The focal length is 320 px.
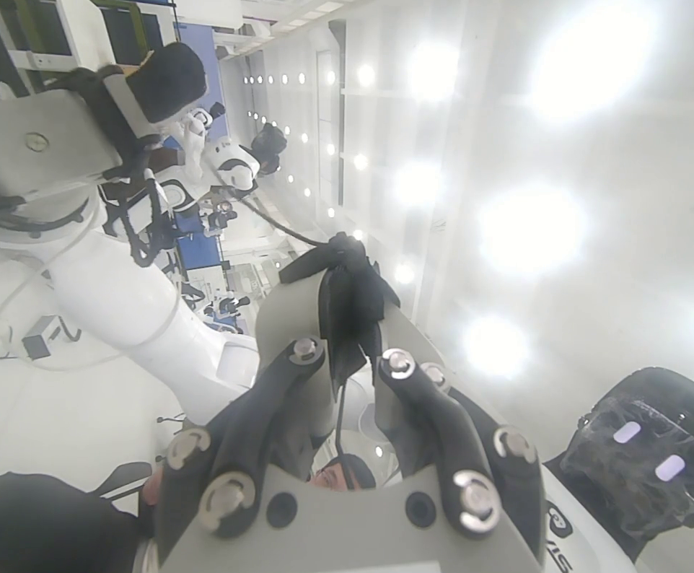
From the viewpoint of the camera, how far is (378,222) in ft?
20.544

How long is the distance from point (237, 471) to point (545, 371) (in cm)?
537.0

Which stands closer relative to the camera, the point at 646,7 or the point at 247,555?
the point at 247,555

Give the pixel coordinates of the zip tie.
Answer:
(348, 285)

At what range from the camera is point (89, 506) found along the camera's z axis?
30.75 inches

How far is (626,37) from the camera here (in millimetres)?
3131

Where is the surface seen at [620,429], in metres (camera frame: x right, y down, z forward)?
(0.370, 0.192, 0.423)

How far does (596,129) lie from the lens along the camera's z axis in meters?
3.459

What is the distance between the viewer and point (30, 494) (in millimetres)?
687

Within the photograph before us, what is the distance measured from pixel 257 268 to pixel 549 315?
5.493 m

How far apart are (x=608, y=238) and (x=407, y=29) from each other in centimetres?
424.1

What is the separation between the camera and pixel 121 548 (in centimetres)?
81.4

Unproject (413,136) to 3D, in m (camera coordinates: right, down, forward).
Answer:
(1.110, -2.465, 5.190)

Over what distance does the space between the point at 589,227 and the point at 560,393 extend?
229.4 centimetres

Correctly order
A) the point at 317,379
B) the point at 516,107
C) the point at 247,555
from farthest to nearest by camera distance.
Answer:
the point at 516,107
the point at 317,379
the point at 247,555

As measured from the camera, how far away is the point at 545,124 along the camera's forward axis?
3.813 meters

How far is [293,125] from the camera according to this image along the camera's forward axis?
7.578m

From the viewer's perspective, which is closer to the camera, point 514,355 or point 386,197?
point 514,355
